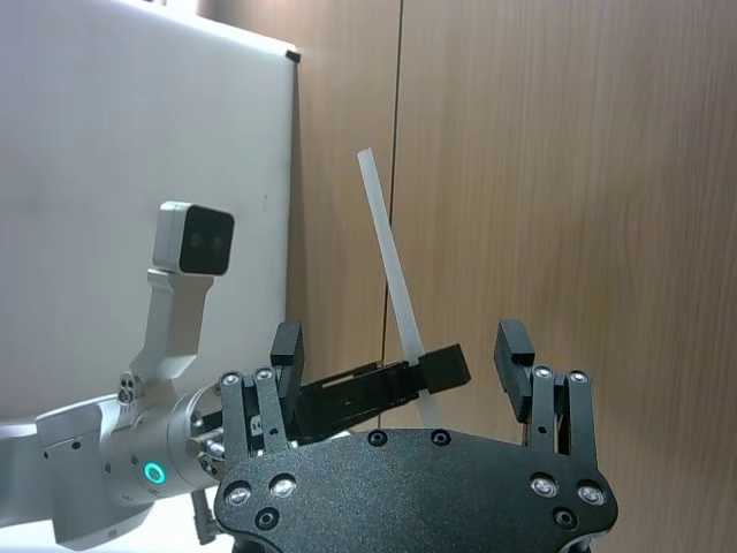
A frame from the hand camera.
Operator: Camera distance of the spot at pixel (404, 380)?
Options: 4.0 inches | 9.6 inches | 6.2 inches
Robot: 9.6 inches
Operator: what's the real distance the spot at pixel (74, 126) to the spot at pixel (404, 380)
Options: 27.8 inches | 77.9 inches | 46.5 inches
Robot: 27.8 inches
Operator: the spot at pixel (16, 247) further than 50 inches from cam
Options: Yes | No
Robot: No
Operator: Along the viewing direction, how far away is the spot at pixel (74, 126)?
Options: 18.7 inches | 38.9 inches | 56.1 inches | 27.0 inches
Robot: 27.0 inches
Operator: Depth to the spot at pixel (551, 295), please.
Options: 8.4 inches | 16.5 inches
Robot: 16.5 inches
